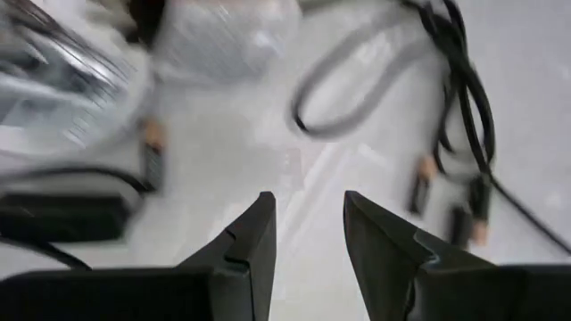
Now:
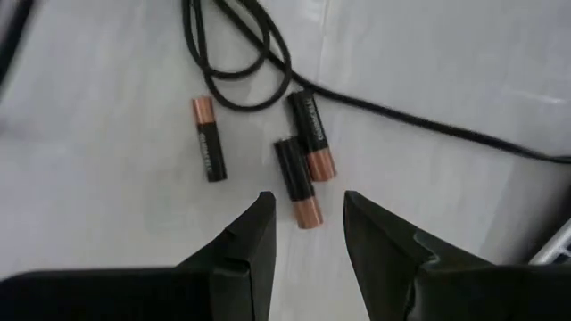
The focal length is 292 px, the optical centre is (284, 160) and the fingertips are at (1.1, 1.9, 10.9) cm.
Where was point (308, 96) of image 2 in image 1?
[493, 190]
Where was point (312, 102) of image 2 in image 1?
[491, 193]
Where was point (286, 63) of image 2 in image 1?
[488, 162]
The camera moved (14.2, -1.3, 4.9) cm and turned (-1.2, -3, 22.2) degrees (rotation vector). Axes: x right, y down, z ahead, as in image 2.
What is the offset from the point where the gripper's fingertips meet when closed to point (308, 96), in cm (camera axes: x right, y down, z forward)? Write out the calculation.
In image 1: (493, 190)
Lens distortion: small
Corrected for the turn = (493, 190) rotated by (1.2, 3, -22.2) degrees = (511, 98)
Disparity in x = 511 - 308 = 203 px
Pixels from centre = 511 - 284 = 227 px
Depth = (focal length × move right - pixels from centre × move ahead) / disparity = (292 × 14.2 - 227 × 4.9) / 203 = (4146.4 - 1112.3) / 203 = 3034.1 / 203 = 14.9 cm
Right of the camera = (x - centre x) × depth / focal length = (308 - 284) × 14.9 / 292 = 1.2 cm
Down from the camera = (y - centre y) × depth / focal length = (96 - 160) × 14.9 / 292 = -3.3 cm
From the fingertips = (right, down, depth) - fingertips = (1.2, -3.3, 14.9) - (1.1, 1.9, 10.9) = (0.1, -5.2, 4.0) cm
If I closed now, would that point be between the fingertips? no
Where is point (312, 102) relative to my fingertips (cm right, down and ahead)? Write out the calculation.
In image 1: (491, 193)
Lens distortion: small
Corrected for the turn = (491, 193) rotated by (1.2, 3, -22.2) degrees = (511, 101)
Disparity in x = 511 - 312 = 199 px
Pixels from centre = 511 - 284 = 227 px
Depth = (focal length × move right - pixels from centre × move ahead) / disparity = (292 × 14.2 - 227 × 4.9) / 199 = (4146.4 - 1112.3) / 199 = 3034.1 / 199 = 15.2 cm
Right of the camera = (x - centre x) × depth / focal length = (312 - 284) × 15.2 / 292 = 1.5 cm
Down from the camera = (y - centre y) × depth / focal length = (102 - 160) × 15.2 / 292 = -3.0 cm
From the fingertips = (right, down, depth) - fingertips = (1.5, -3.0, 15.2) - (1.1, 1.9, 10.9) = (0.4, -4.9, 4.3) cm
If I closed now, would that point be between the fingertips? no
